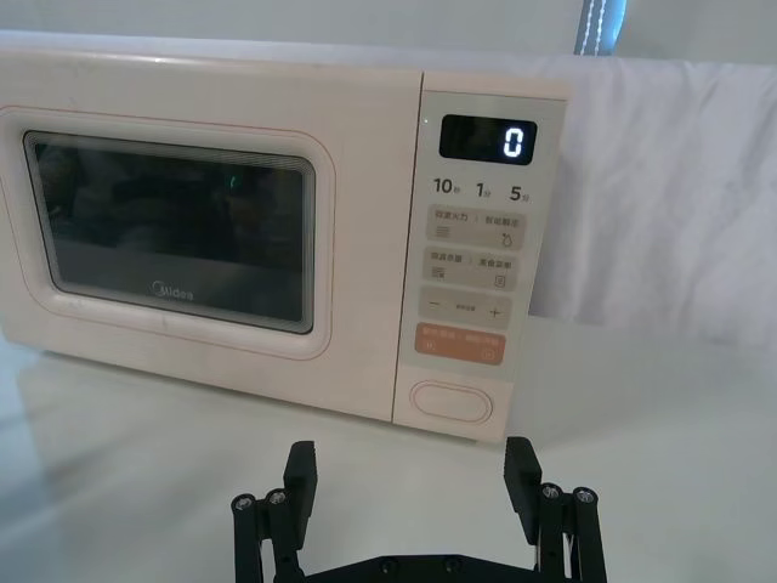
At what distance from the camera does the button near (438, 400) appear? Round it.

The button near (438, 400) sits about 13in away.

